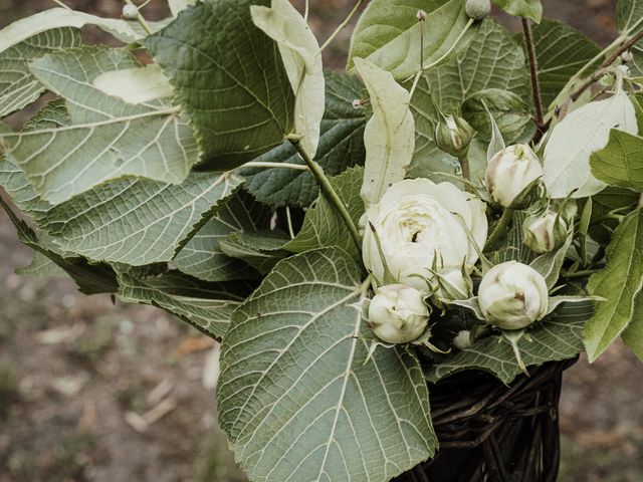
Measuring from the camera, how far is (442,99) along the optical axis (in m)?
0.63

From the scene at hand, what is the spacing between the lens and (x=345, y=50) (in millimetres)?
2205

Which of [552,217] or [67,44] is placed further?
[67,44]

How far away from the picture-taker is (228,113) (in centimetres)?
43

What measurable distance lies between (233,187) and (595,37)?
75.1 inches

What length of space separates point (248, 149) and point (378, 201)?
0.12 meters

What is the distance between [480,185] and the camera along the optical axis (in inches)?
21.5

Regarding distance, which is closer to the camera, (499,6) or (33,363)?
(499,6)

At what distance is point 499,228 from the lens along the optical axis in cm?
51

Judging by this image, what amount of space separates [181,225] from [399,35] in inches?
7.7

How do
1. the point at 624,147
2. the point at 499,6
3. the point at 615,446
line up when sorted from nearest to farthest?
1. the point at 624,147
2. the point at 499,6
3. the point at 615,446

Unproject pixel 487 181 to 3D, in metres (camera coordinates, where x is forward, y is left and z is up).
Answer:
(0.48, -0.10, 0.03)

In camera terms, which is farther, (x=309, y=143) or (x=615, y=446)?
(x=615, y=446)

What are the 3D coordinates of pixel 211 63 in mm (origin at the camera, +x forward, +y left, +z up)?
(420, 55, 89)

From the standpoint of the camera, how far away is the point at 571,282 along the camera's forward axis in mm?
532

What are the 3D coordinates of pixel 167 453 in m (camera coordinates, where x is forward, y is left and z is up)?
(1.45, 0.27, -0.37)

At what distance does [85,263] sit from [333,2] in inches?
81.3

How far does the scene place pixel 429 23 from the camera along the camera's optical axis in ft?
1.87

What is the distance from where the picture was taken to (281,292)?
0.52 metres

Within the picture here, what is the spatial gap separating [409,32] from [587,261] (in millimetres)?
193

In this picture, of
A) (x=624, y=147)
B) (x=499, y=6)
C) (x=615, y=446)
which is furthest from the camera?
(x=615, y=446)

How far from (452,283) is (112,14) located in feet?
7.14

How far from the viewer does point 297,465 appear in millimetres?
494
